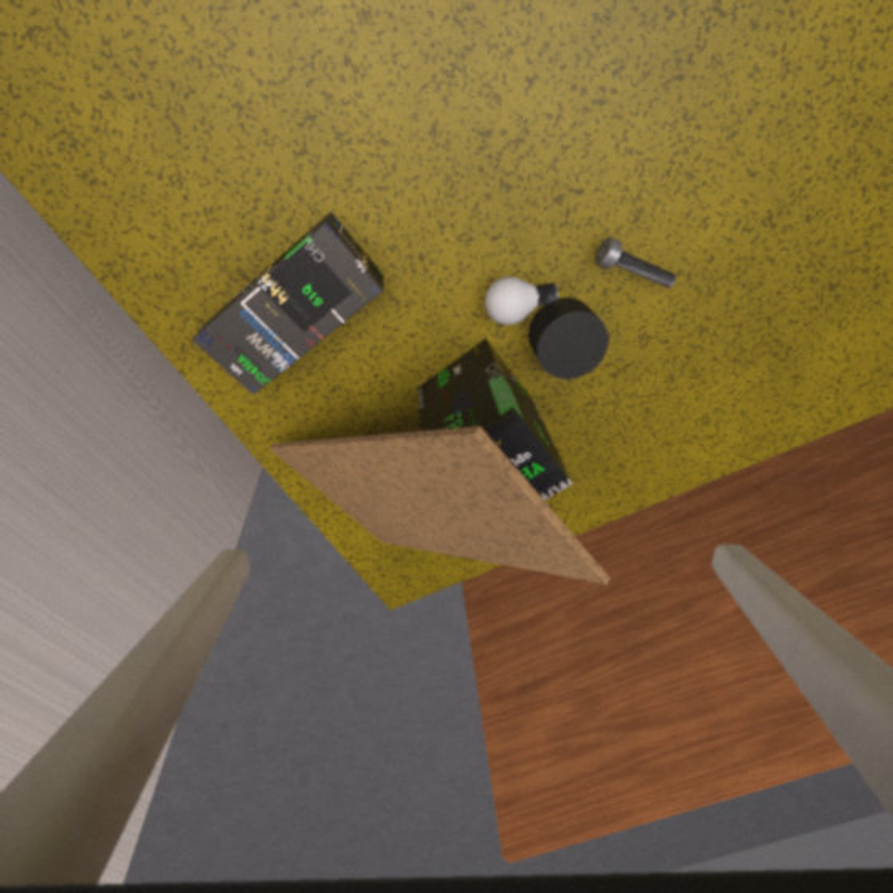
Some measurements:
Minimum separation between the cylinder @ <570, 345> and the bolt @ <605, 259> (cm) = 3
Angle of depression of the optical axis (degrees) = 56
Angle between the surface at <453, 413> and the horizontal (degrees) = 90
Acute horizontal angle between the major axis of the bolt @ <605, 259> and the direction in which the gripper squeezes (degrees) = 22
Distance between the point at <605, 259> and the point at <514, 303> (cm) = 7
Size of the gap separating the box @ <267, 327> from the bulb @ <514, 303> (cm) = 7
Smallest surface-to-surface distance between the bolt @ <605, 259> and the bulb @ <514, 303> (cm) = 3
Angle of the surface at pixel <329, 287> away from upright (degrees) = 90
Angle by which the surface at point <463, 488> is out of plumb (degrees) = 48
